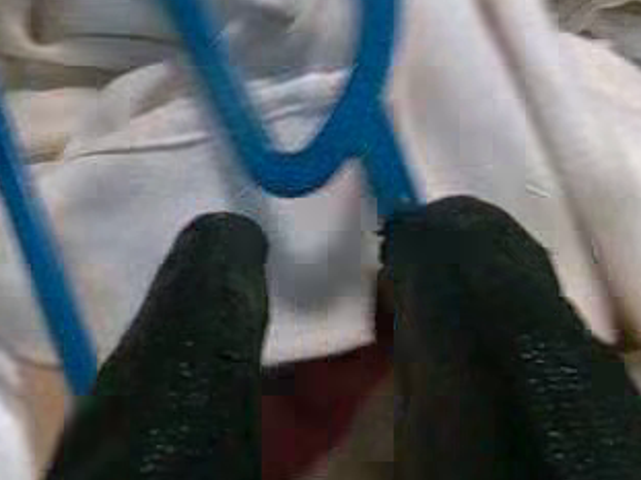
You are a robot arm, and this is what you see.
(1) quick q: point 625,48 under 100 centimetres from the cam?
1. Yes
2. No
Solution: 1
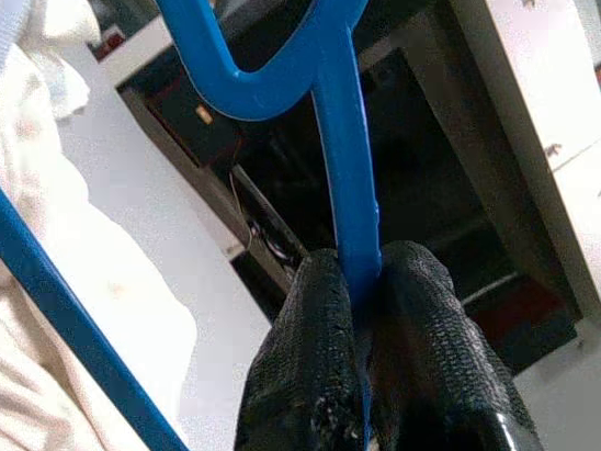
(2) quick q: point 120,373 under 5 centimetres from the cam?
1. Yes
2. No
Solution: 2
